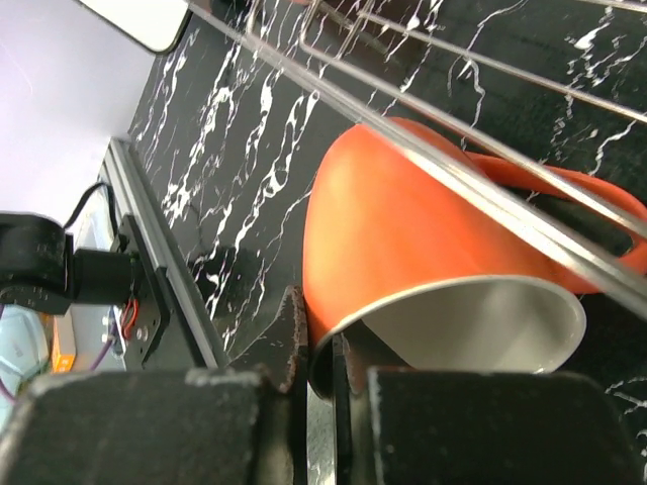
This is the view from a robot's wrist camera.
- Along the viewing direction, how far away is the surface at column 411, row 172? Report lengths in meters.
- 0.121 meters or so.
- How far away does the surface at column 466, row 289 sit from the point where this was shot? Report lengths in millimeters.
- 149 millimeters or so.
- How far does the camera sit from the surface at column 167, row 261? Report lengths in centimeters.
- Roughly 42.7 centimeters from the viewpoint.
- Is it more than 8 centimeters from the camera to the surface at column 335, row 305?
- yes
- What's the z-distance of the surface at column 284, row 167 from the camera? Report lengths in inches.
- The surface at column 284, row 167 sits about 11.6 inches away.
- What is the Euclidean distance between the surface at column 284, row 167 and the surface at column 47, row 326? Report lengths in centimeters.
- My estimate is 57.6 centimeters.
